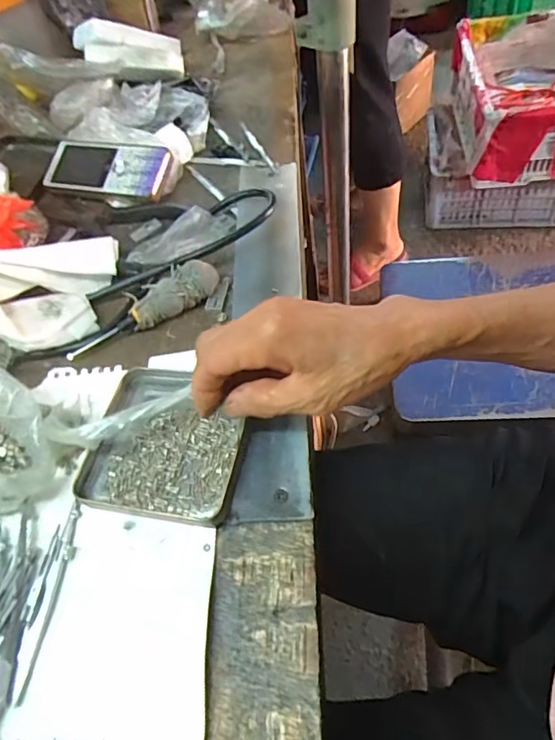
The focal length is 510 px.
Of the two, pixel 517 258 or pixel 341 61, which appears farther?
pixel 517 258

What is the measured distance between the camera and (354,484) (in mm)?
352

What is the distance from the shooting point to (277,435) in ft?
1.018

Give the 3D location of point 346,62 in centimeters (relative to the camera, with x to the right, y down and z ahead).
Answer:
(8.3, -37.1, 61.7)

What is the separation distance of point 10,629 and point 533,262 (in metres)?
1.139

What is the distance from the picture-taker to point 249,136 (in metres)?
0.521

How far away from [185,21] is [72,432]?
0.714 metres

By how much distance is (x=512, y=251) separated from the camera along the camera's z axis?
4.256 ft

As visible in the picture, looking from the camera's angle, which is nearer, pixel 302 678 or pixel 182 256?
pixel 302 678

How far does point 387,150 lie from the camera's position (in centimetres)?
105.5

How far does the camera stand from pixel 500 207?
4.259 feet

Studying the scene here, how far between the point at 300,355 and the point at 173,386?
0.130 metres

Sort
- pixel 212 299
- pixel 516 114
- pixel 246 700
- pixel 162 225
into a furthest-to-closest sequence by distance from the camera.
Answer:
pixel 516 114
pixel 162 225
pixel 212 299
pixel 246 700

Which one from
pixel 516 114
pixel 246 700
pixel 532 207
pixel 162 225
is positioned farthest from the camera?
pixel 532 207

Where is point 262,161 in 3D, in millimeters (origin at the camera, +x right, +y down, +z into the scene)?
(-14, -201, 491)

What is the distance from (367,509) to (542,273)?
92.8cm

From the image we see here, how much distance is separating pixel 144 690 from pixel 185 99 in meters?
0.516

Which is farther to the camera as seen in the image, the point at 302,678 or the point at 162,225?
the point at 162,225

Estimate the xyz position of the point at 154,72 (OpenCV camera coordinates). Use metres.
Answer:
(-0.139, -0.336, 0.576)

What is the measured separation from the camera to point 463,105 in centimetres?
134.0

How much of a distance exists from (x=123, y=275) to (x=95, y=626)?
0.259 meters

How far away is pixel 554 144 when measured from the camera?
108.3cm

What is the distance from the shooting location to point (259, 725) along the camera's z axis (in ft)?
0.765
